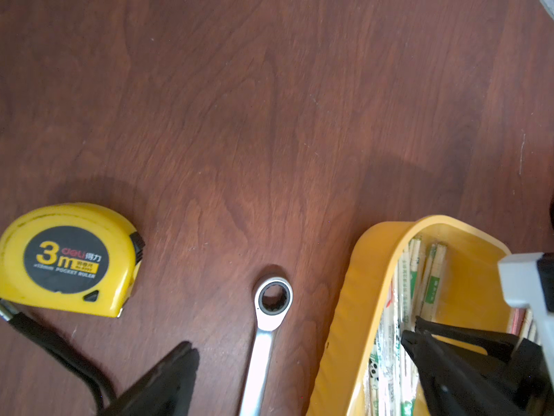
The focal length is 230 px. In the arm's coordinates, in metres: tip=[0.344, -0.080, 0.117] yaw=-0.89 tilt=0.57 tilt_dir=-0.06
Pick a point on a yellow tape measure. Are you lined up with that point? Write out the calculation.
Yellow tape measure: at (65, 260)
Going straight down, the gripper lands at: (261, 270)
Offset right in the image ~ -0.107 m
Offset up in the image ~ 0.025 m
Image right, in the arm's axes = (cos(yaw), sin(yaw)) = (cos(-0.89), sin(-0.89)) = (0.629, -0.777)
Image up, in the arm's axes = (-sin(yaw), cos(yaw)) = (0.777, 0.629)
Move = offset right * image right + offset up * image up = -0.107 * (0.629, -0.777) + 0.025 * (0.777, 0.629) = (-0.048, 0.099) m
New position = tip + move = (0.344, -0.080) + (-0.048, 0.099) = (0.296, 0.019) m
Distance to move = sqrt((-0.048)**2 + 0.099**2) = 0.110 m
Lined up (within 0.02 m)? 0.110 >= 0.02, so no
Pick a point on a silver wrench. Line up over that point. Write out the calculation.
Silver wrench: at (269, 312)
Going straight down, the gripper lands at: (261, 270)
Offset right in the image ~ 0.005 m
Offset up in the image ~ -0.029 m
Image right, in the arm's axes = (cos(yaw), sin(yaw)) = (cos(-0.89), sin(-0.89)) = (0.629, -0.777)
Image up, in the arm's axes = (-sin(yaw), cos(yaw)) = (0.777, 0.629)
Move = offset right * image right + offset up * image up = 0.005 * (0.629, -0.777) + (-0.029) * (0.777, 0.629) = (-0.019, -0.022) m
New position = tip + move = (0.344, -0.080) + (-0.019, -0.022) = (0.325, -0.102) m
Distance to move = sqrt((-0.019)**2 + (-0.022)**2) = 0.029 m
Lined up before the move (within 0.02 m)? 0.029 >= 0.02, so no
